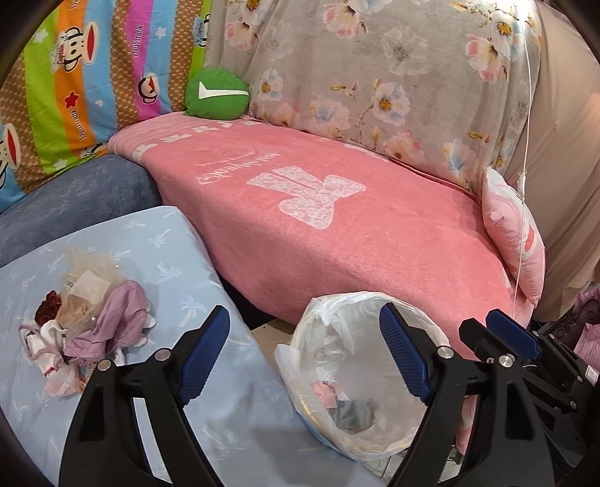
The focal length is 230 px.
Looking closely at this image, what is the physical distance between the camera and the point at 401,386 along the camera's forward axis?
347 mm

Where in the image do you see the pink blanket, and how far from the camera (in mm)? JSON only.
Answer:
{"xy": [336, 209], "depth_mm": 475}

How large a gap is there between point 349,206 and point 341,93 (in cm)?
61.8

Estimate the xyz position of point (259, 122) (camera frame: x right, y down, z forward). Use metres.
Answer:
(-0.229, -0.609, 1.018)

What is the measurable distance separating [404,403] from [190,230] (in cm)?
52.1

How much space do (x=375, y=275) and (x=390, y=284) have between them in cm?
2.9

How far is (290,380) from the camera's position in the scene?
0.714ft

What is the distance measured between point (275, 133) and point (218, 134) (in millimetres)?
228

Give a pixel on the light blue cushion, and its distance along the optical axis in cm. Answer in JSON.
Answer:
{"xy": [168, 262], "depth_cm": 33.4}

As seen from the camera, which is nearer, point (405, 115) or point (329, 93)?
point (405, 115)

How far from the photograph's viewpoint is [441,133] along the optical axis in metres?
0.69

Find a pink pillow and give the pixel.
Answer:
(514,233)

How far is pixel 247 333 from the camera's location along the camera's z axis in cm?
27.8

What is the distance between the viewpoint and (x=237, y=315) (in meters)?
0.30

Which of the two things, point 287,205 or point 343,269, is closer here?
point 343,269

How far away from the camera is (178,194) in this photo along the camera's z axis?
517mm

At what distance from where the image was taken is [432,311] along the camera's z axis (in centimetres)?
32.4

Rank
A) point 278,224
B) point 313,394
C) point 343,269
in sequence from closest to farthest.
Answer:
1. point 313,394
2. point 343,269
3. point 278,224

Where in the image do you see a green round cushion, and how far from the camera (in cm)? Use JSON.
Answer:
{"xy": [217, 94], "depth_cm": 91.2}

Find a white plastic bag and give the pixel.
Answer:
[300, 356]

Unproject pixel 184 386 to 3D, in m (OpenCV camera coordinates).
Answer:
(-0.044, 0.051, 0.064)

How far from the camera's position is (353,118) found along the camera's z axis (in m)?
0.84

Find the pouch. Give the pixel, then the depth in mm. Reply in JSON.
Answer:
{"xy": [353, 413], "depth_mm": 382}
